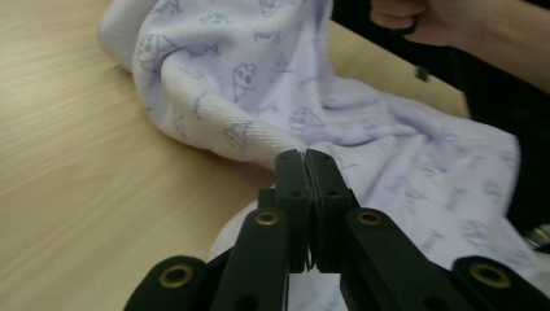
point <27, 135> z distance from camera: 0.19 m
camera proximity point <165, 143> vs point <509, 110>: point <165, 143>
farther target (point <247, 167>, point <203, 55>): point <247, 167>
depth reading for point <492, 283>: 0.05 m
